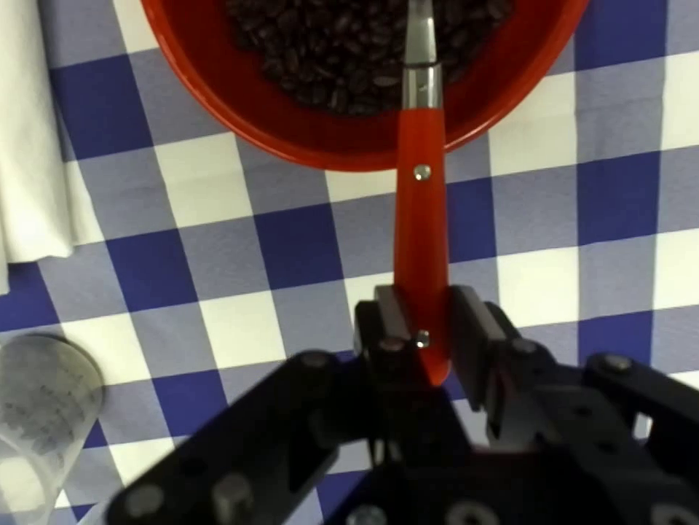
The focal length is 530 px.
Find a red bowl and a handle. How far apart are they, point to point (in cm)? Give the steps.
Red bowl: pixel (316, 139), depth ≈ 21.8 cm
Handle: pixel (420, 257), depth ≈ 16.0 cm
Gap across the image ≈ 5.8 cm
Depth gap = 21.8 - 16.0 = 5.8 cm
Straight-line distance = √(gap across the image² + depth gap²) = √(5.8² + 5.8²) = 8.2 cm
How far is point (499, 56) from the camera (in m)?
0.21
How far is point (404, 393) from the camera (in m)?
0.10
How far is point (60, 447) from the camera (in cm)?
25.6
